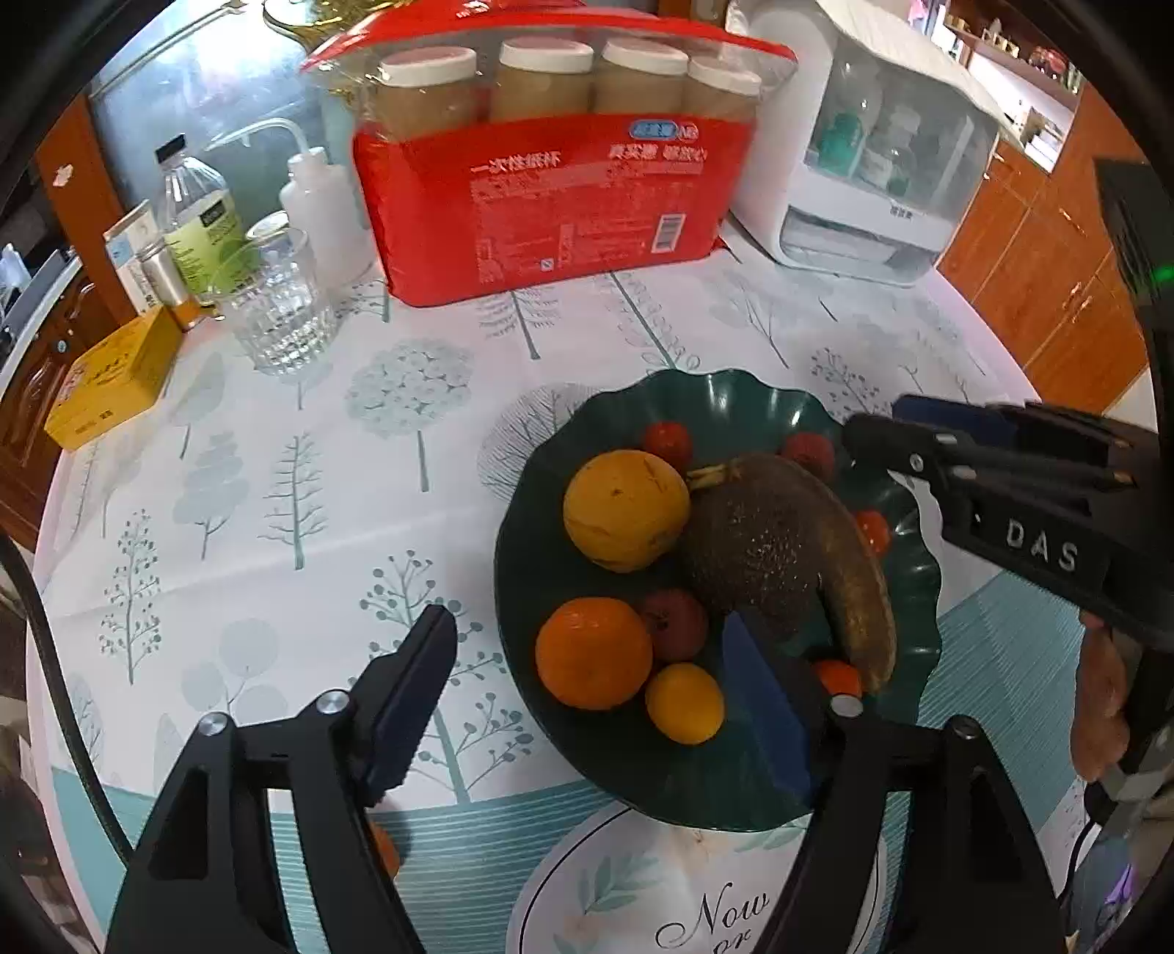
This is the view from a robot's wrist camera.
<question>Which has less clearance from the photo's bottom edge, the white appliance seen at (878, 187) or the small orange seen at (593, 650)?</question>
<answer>the small orange</answer>
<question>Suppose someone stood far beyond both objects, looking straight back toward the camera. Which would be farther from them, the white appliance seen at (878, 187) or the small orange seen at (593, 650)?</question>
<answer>the small orange</answer>
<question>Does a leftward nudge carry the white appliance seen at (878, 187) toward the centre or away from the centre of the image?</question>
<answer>toward the centre</answer>
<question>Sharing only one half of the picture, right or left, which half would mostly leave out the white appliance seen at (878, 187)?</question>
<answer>left</answer>
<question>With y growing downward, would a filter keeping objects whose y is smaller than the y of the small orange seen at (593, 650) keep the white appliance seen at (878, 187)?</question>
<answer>yes</answer>
